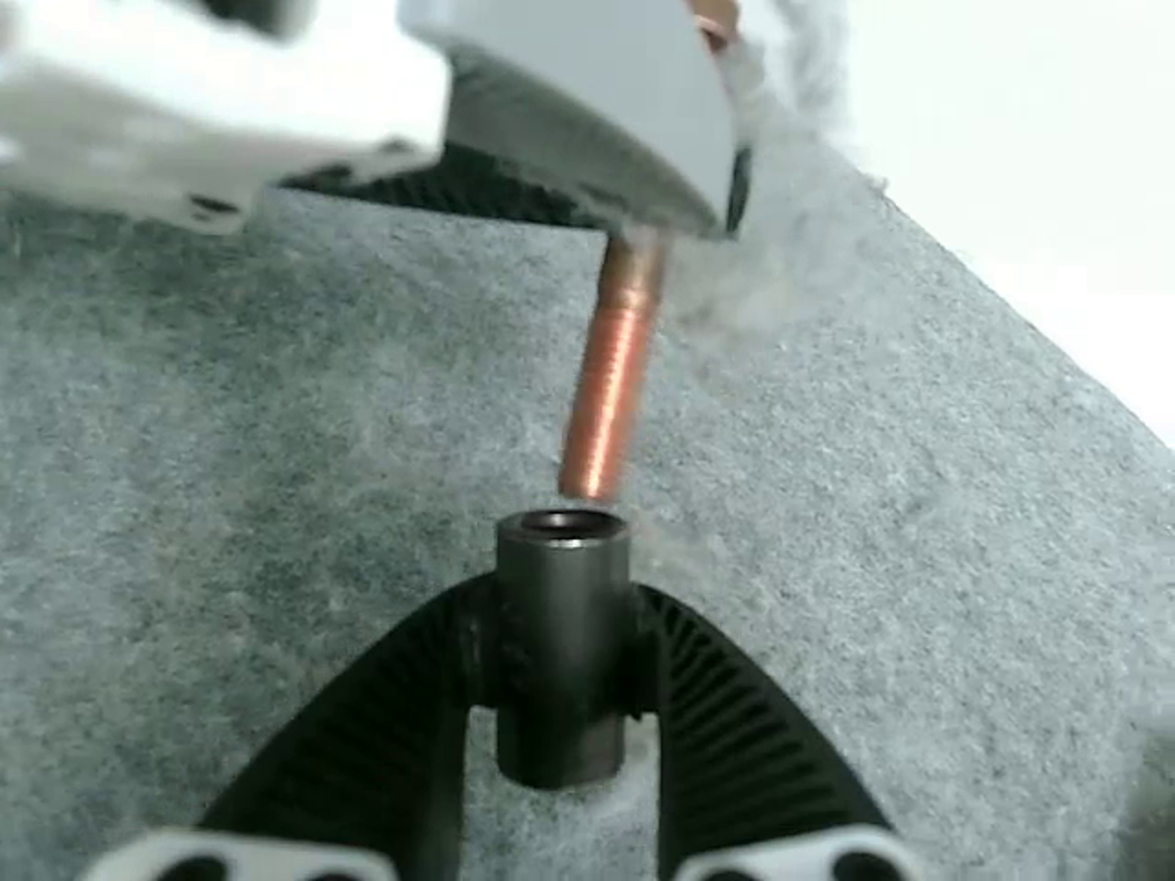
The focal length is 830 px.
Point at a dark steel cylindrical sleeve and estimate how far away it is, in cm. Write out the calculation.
Position in the image: (564, 586)
Opposite edges: (563, 511), (566, 786)
Size in the image = √((566 − 563)² + (786 − 511)²) = 275 px
Actual size ≈ 3.8 cm
Distance from the camera = focal length × actual size ÷ size in the image = 830 × 3.8 ÷ 275 = 11.5 cm
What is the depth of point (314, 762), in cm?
8.5
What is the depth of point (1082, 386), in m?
0.409
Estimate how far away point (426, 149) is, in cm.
7.0
